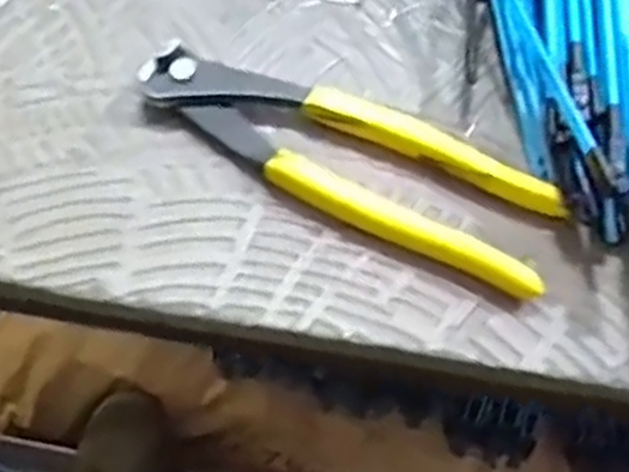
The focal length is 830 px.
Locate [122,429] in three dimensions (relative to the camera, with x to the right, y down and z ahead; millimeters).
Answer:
(-194, 196, 848)

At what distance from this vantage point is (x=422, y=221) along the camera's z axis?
0.300 meters

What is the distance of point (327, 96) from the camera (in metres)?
0.317

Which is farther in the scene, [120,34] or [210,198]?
[120,34]

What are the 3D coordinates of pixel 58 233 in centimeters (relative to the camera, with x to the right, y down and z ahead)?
(-9.3, -0.1, 30.4)

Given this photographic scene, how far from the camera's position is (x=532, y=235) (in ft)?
0.998

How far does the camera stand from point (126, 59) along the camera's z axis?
34.0 centimetres

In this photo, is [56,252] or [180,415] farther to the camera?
[180,415]

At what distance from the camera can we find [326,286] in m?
0.295

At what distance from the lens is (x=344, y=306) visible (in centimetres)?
29.2

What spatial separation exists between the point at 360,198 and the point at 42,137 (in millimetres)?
125

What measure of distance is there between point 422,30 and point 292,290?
12.9cm

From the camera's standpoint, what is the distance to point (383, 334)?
28.7 cm

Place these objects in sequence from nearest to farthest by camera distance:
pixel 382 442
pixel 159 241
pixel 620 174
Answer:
pixel 620 174 < pixel 159 241 < pixel 382 442

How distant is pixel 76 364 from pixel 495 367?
66.7 cm

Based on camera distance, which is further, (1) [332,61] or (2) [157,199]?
(1) [332,61]

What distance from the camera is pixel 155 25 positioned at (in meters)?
0.347

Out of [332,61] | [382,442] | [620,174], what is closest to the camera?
[620,174]

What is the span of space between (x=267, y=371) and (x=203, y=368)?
0.120 m

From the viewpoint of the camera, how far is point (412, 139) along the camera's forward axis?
1.015 feet

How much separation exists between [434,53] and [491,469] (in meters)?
0.590

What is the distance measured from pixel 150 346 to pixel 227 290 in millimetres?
590

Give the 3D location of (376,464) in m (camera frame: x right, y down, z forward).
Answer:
(0.064, 0.235, 0.858)
